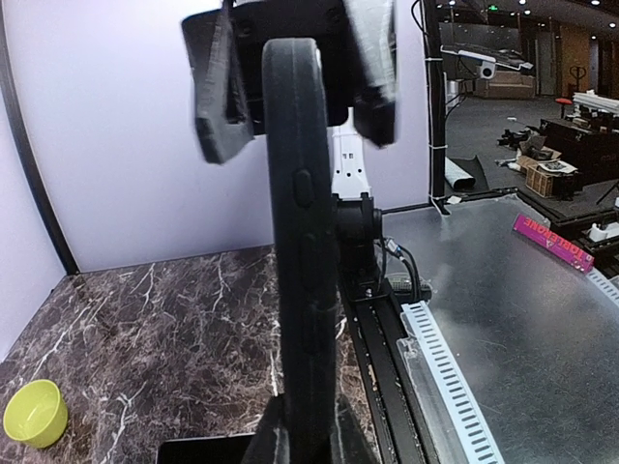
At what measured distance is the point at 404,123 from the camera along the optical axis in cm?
69.9

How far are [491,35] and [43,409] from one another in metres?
7.055

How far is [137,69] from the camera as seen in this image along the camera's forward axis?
60.2 centimetres

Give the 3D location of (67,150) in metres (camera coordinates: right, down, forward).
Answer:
(-0.584, -0.207, 0.666)

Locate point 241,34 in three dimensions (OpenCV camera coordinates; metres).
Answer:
(-0.028, -0.092, 0.133)

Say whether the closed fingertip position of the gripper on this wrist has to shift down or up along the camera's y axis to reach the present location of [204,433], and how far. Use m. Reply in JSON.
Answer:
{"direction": "down", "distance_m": 0.191}

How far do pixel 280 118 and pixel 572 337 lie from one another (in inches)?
20.73

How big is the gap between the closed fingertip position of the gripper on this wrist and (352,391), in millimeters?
324

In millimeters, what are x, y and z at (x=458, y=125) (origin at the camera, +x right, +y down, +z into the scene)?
(2515, -1737, 4727)

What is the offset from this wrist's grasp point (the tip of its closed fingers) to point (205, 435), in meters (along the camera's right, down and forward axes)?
(-0.120, 0.192, 0.249)

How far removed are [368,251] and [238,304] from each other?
0.790ft

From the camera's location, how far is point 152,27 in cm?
56.2

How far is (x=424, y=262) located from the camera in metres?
0.590

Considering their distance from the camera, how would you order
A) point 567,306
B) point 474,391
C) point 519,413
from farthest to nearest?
point 567,306 → point 474,391 → point 519,413

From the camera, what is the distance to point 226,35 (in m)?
0.132

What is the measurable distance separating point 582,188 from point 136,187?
359.3cm

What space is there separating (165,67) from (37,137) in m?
0.407

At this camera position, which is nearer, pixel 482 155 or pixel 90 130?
pixel 90 130

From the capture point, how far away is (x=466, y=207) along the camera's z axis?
75.5 centimetres

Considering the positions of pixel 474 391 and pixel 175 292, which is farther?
pixel 175 292

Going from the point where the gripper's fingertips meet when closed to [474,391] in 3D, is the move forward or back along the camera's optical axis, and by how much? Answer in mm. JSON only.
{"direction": "forward", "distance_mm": 244}

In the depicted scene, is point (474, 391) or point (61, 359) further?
point (61, 359)

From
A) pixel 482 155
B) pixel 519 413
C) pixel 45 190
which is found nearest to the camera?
pixel 519 413

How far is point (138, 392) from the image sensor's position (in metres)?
0.405

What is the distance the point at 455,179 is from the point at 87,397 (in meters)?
2.999

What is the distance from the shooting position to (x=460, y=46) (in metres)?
0.556

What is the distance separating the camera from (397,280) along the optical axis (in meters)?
0.554
